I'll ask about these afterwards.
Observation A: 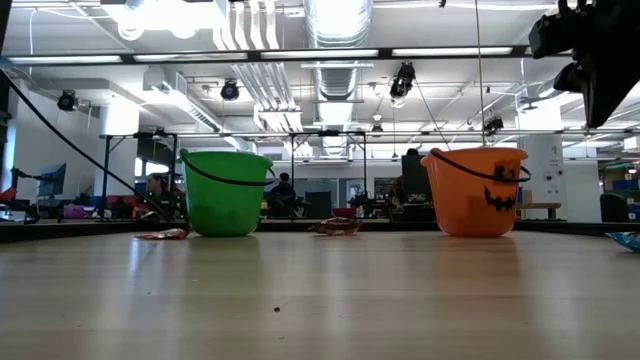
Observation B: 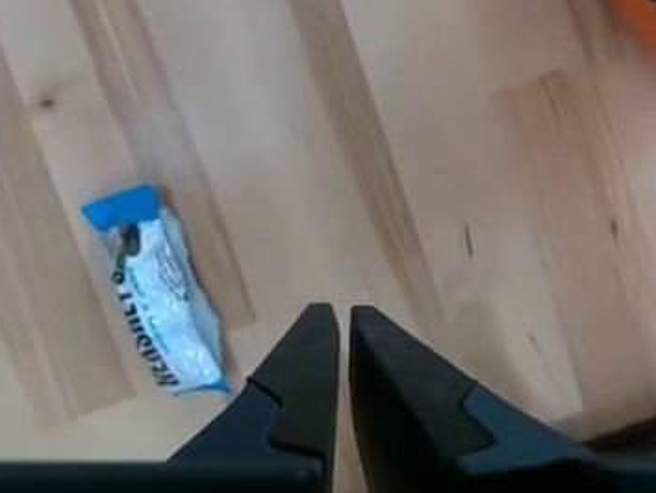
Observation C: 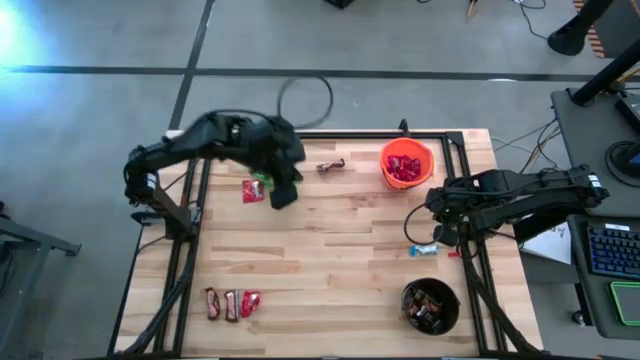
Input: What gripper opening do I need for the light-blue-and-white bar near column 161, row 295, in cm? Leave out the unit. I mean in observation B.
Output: 3.0
